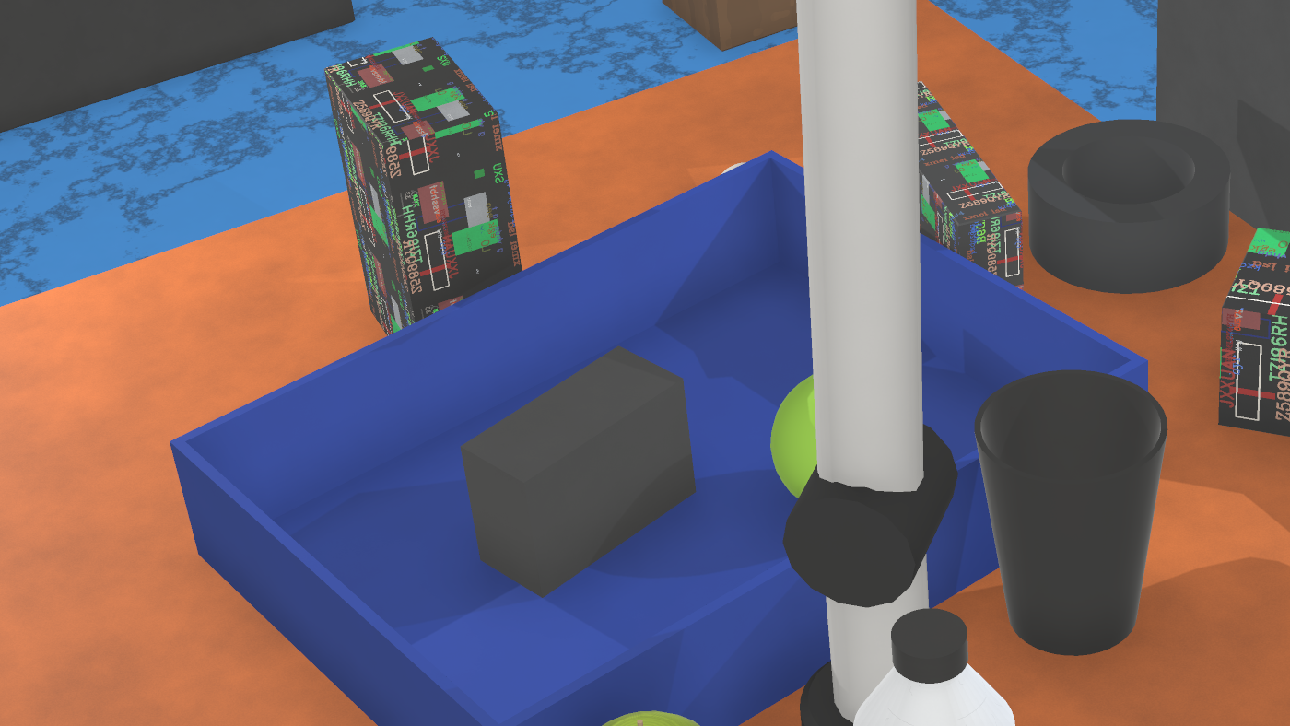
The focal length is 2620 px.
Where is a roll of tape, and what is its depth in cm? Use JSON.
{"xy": [1132, 232], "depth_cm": 147.6}
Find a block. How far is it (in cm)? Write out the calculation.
Location: (580, 470)
Edges: (476, 537), (685, 405)
Size in pixels = sqrt((685 - 476)^2 + (537 - 405)^2) = 247 px
Physical size ≈ 12.7 cm
Depth = focal length * physical size / size in pixels = 2620 * 12.7 / 247 = 134.7 cm
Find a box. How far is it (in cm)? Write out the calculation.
Location: (422, 181)
Edges: (402, 46), (452, 304)
Size in pixels = sqrt((452 - 402)^2 + (304 - 46)^2) = 263 px
Physical size ≈ 14.9 cm
Depth = focal length * physical size / size in pixels = 2620 * 14.9 / 263 = 148.4 cm
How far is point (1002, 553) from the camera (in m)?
1.24
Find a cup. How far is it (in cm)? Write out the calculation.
Location: (1072, 525)
Edges: (1035, 646), (1080, 370)
Size in pixels = sqrt((1080 - 1035)^2 + (646 - 370)^2) = 280 px
Physical size ≈ 13.5 cm
Depth = focal length * physical size / size in pixels = 2620 * 13.5 / 280 = 126.3 cm
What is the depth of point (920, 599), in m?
1.15
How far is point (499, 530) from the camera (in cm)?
132.5
